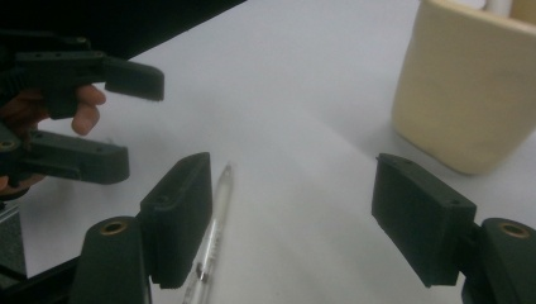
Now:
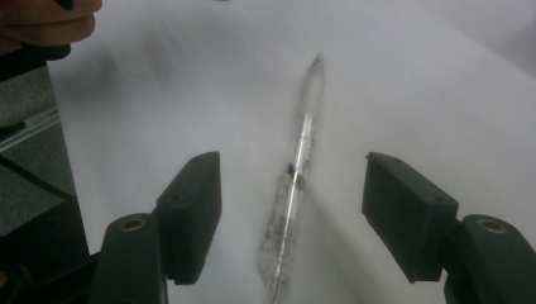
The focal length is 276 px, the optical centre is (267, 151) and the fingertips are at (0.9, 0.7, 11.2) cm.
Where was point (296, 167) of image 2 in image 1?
[202, 266]
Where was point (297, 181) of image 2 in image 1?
[203, 278]
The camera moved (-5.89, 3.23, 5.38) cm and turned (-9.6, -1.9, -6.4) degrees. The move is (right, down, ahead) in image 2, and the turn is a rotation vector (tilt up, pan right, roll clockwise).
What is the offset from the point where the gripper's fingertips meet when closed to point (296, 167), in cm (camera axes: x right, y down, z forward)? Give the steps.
Same point in image 1: (202, 266)
Lens distortion: small
With the camera's turn undone = (202, 266) rotated by (9.6, 1.9, 6.4) degrees = (205, 207)
Parallax in x = 205 - 296 = -91 px
Pixels from centre = 205 - 267 = -62 px
Depth = (focal length * move right - pixels from centre * move ahead) / parallax = (276 * (-5.89) - (-62) * 5.38) / (-91) = (-1625.64 - (-333.56)) / (-91) = -1292.08 / (-91) = 14.2 cm
Right of the camera = (x - centre x) * depth / focal length = (296 - 267) * 14.2 / 276 = 1.5 cm
Down from the camera = (y - centre y) * depth / focal length = (167 - 151) * 14.2 / 276 = 0.8 cm
From the fingertips = (right, down, depth) - fingertips = (1.5, 0.8, 14.2) - (0.9, 0.7, 11.2) = (0.6, 0.1, 3.0) cm
Would closing now pinch that exact spot? no
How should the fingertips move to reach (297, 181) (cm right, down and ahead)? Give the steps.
Same point in image 1: (203, 278)
Lens distortion: small
With the camera's turn undone = (203, 278) rotated by (9.6, 1.9, 6.4) degrees = (206, 218)
Parallax in x = 206 - 297 = -91 px
Pixels from centre = 206 - 267 = -61 px
Depth = (focal length * move right - pixels from centre * move ahead) / parallax = (276 * (-5.89) - (-61) * 5.38) / (-91) = (-1625.64 - (-328.18)) / (-91) = -1297.46 / (-91) = 14.3 cm
Right of the camera = (x - centre x) * depth / focal length = (297 - 267) * 14.3 / 276 = 1.6 cm
Down from the camera = (y - centre y) * depth / focal length = (181 - 151) * 14.3 / 276 = 1.6 cm
From the fingertips = (right, down, depth) - fingertips = (1.6, 1.6, 14.3) - (0.9, 0.7, 11.2) = (0.7, 0.9, 3.1) cm
Would closing now pinch that exact spot? no
